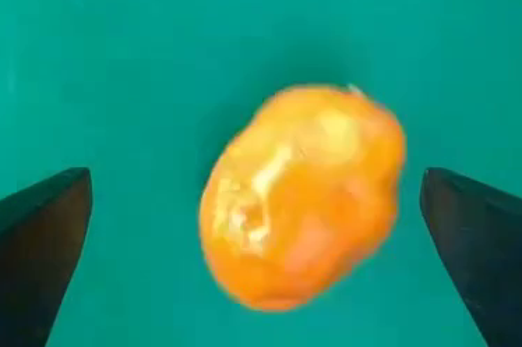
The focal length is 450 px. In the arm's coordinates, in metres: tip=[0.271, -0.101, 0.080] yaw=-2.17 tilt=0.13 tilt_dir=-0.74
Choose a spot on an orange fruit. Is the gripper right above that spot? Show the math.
Orange fruit: at (302, 197)
Going straight down, the gripper lands at: (240, 107)
Gap right in the picture ≈ 0.020 m
Gap up in the picture ≈ -0.022 m
Picture right, in the arm's axes = (cos(yaw), sin(yaw)) = (cos(-2.17), sin(-2.17)) = (-0.564, -0.826)
Picture up, in the arm's axes = (-sin(yaw), cos(yaw)) = (0.826, -0.564)
Move = gap right * picture right + gap up * picture up = 0.020 * (-0.564, -0.826) + (-0.022) * (0.826, -0.564) = (-0.029, -0.004) m
Goal = tip + move = (0.271, -0.101) + (-0.029, -0.004) = (0.242, -0.105) m
Distance to move = sqrt((-0.029)^2 + (-0.004)^2) = 0.029 m
Lined up (within 0.02 m)? 0.029 >= 0.02, so no
